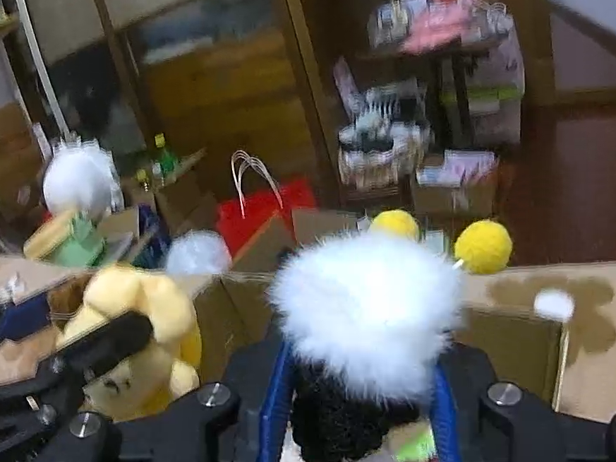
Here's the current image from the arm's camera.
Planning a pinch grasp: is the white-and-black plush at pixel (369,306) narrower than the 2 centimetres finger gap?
nope
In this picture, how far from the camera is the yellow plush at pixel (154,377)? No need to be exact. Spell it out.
seventeen centimetres
